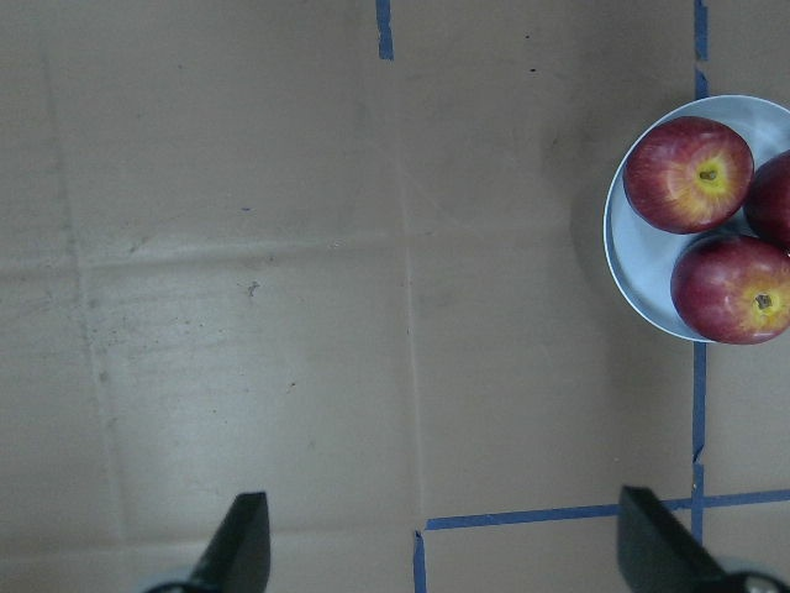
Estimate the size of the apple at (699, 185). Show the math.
Physical size ≈ 7.8 cm
Edge pixels: (647, 133), (730, 216)
Size in the image = √((730 − 647)² + (216 − 133)²) = 117 px
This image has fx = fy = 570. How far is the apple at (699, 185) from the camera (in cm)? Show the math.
Distance from the camera = focal length × physical size / size in the image = 570 × 7.8 / 117 = 38.0 cm
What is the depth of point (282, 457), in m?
0.46
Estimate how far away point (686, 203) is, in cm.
37.5
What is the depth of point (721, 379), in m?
0.47
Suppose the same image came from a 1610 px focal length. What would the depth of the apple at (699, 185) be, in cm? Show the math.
Distance from the camera = focal length × physical size / size in the image = 1610 × 7.8 / 117 = 107.3 cm
